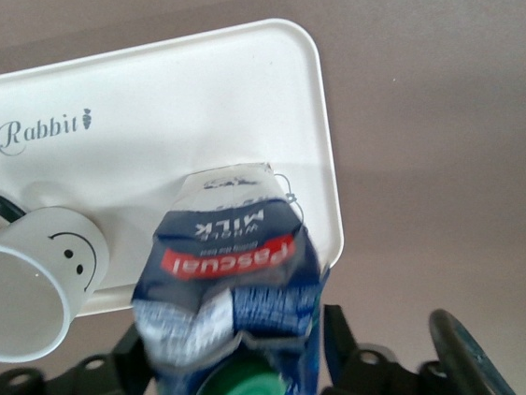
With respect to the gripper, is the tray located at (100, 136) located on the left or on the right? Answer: Left
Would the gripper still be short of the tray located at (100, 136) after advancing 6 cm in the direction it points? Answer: Yes
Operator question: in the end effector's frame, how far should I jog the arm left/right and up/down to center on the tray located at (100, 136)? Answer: Left: 12.4 cm and up: 8.5 cm
